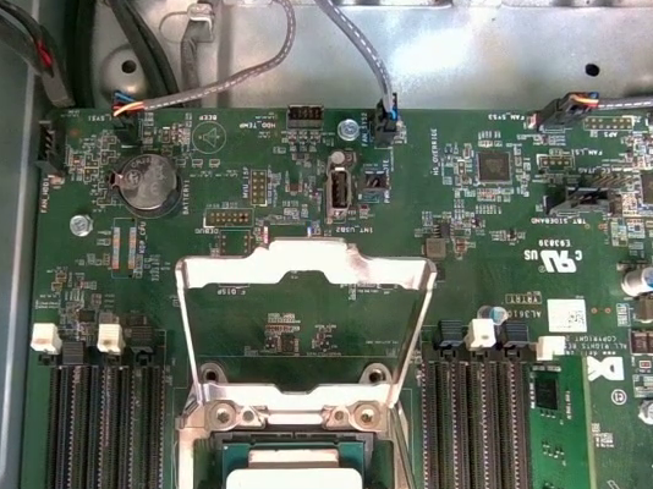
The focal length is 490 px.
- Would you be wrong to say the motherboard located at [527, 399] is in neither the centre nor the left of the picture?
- No
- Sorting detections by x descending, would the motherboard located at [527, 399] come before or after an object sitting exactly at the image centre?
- Before
